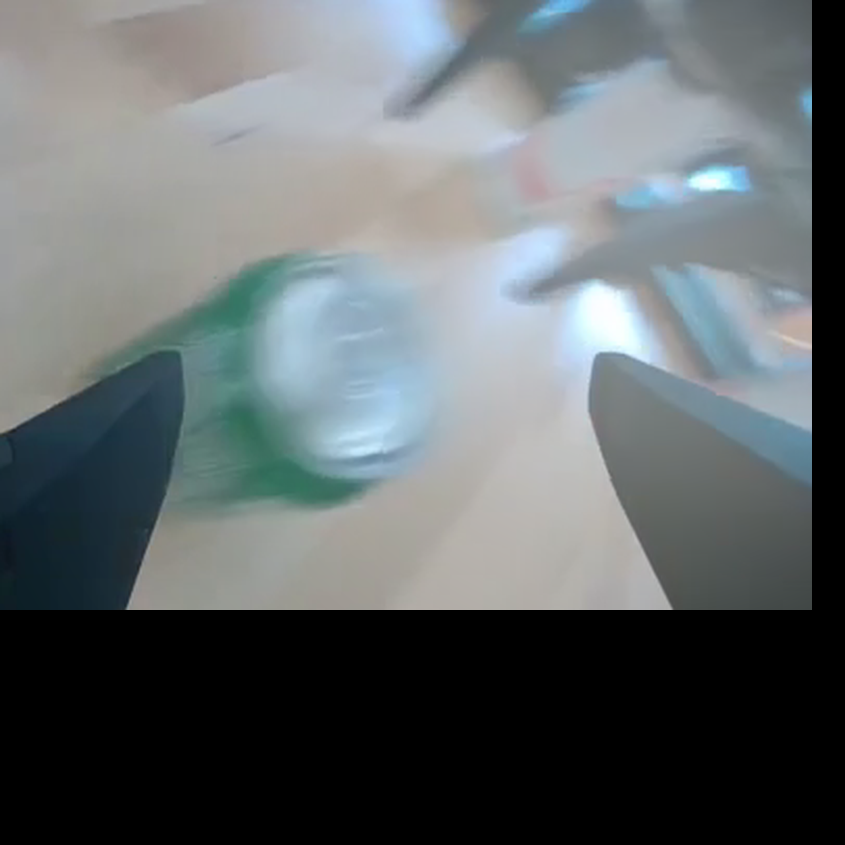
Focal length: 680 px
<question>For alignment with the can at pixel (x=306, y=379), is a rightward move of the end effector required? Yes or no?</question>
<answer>No</answer>
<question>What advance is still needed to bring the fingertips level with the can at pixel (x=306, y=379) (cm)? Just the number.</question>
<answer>3.7</answer>
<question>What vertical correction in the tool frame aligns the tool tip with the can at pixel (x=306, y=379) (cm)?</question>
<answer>down: 2.2</answer>
